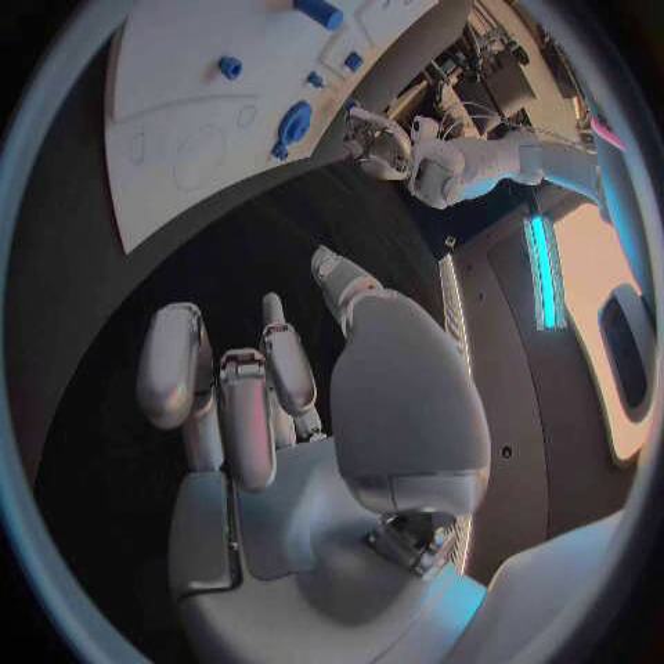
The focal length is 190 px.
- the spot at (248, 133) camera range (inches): 6
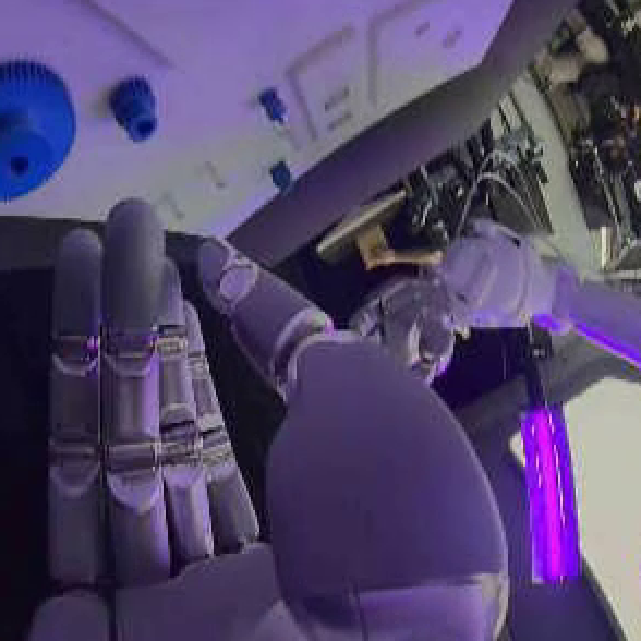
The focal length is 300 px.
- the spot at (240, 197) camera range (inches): 12
